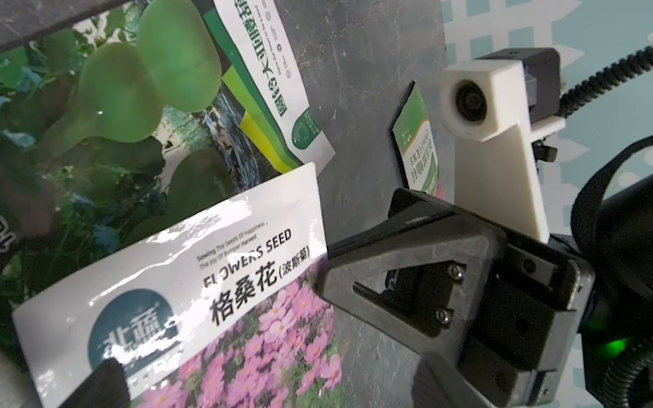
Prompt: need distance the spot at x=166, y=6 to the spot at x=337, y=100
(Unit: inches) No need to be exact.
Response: 6

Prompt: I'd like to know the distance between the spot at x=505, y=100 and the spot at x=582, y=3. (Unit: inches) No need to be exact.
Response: 19

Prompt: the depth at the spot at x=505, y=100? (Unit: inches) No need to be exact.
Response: 7

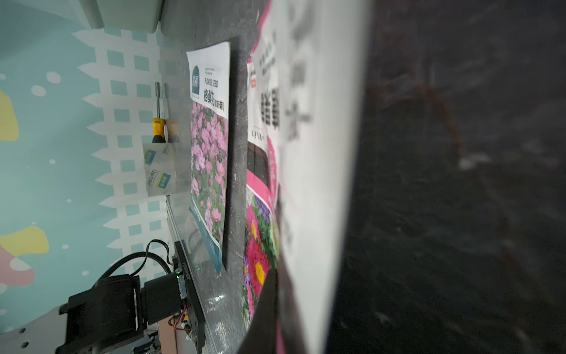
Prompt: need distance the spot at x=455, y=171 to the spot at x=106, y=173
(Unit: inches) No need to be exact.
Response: 26

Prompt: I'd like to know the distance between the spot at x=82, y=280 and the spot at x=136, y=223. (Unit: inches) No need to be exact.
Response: 7

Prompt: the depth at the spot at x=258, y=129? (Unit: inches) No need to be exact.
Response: 4

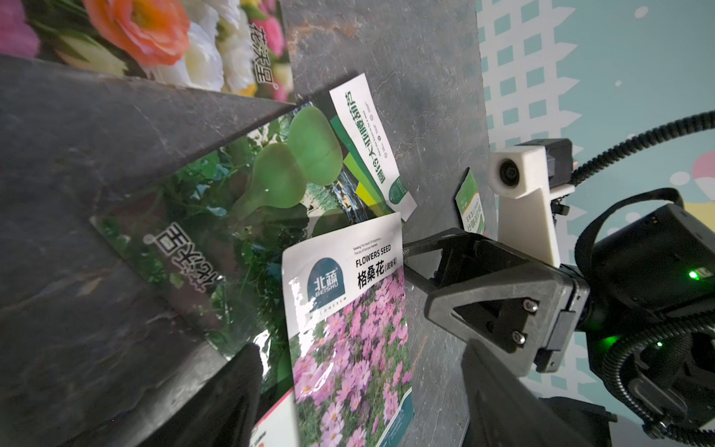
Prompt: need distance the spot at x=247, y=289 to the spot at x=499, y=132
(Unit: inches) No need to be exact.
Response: 25

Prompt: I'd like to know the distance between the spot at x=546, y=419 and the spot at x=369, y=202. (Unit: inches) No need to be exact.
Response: 6

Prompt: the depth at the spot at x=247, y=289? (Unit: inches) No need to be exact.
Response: 5

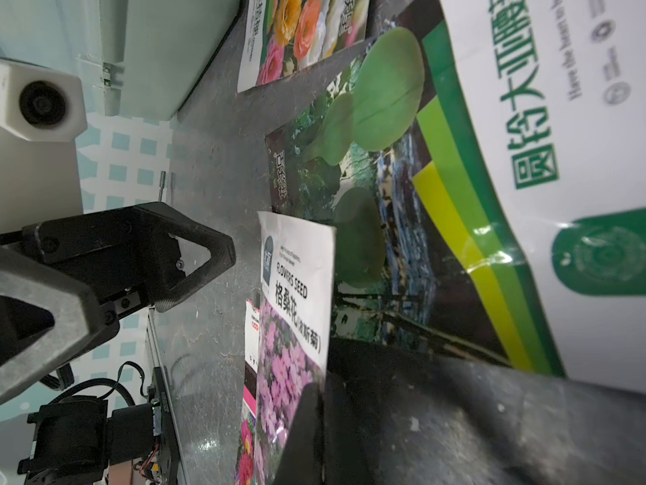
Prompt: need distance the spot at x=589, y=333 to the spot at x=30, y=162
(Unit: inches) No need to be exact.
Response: 9

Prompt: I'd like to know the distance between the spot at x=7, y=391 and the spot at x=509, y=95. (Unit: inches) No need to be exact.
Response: 8

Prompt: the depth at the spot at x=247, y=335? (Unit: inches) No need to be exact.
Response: 9

